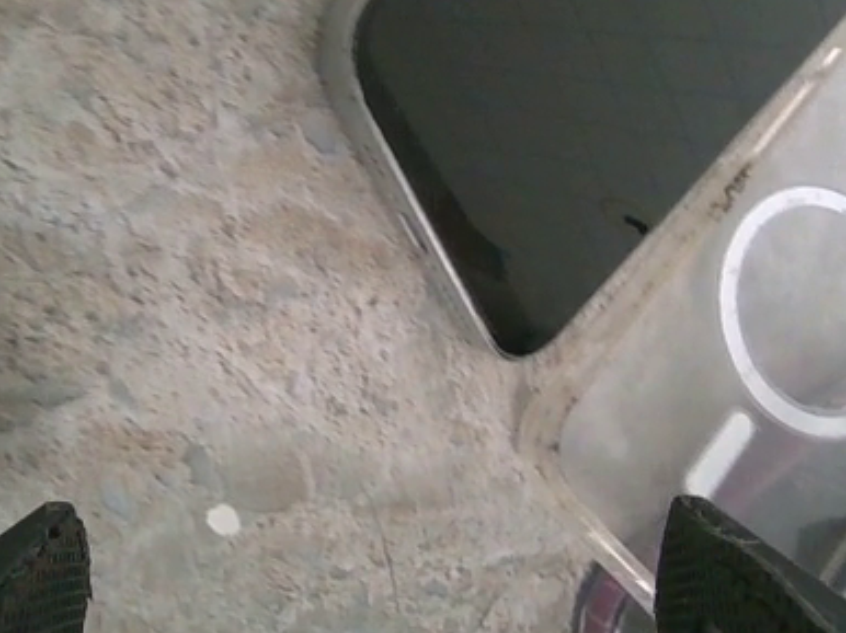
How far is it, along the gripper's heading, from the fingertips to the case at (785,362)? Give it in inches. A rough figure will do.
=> 5 inches
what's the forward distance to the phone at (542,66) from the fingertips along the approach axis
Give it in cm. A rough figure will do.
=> 6 centimetres
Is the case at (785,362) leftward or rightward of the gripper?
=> right
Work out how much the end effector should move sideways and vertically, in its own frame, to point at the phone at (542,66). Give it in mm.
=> right by 26 millimetres and up by 38 millimetres
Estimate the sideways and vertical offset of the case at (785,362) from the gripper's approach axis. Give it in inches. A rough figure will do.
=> right by 4 inches and down by 2 inches
